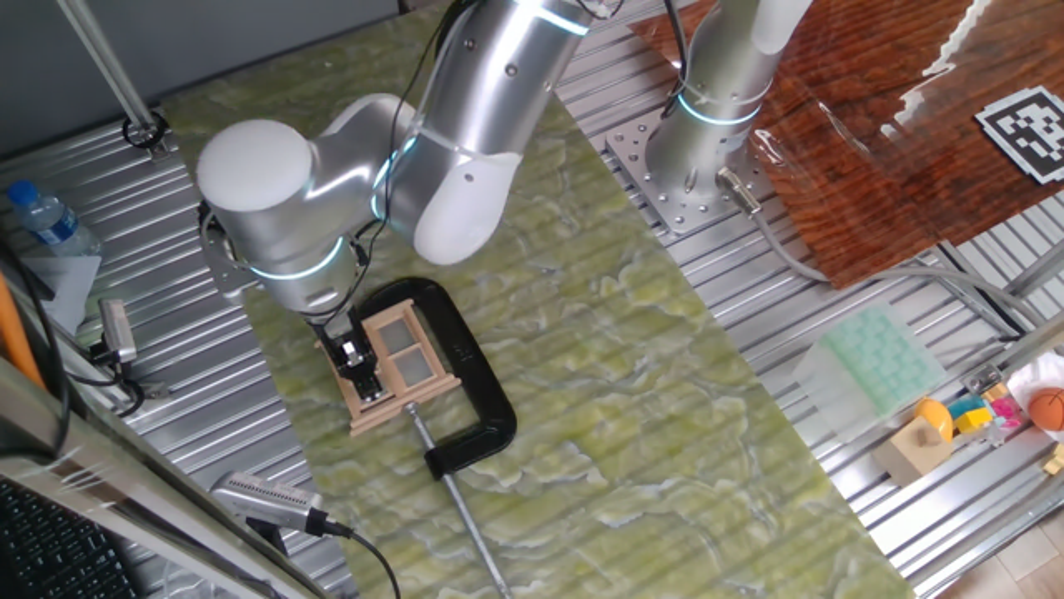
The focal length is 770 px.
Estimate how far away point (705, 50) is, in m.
1.005
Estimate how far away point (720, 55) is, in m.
0.990
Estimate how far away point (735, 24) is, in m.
0.942
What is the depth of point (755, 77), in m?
1.009
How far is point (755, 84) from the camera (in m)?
1.022
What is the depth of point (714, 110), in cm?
106.7
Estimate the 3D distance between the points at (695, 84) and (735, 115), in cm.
7.4
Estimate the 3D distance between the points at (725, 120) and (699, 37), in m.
0.125
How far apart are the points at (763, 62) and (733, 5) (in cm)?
9.9
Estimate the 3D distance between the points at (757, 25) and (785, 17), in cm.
3.3
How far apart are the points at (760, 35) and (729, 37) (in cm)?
4.2
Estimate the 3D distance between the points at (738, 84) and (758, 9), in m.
0.133
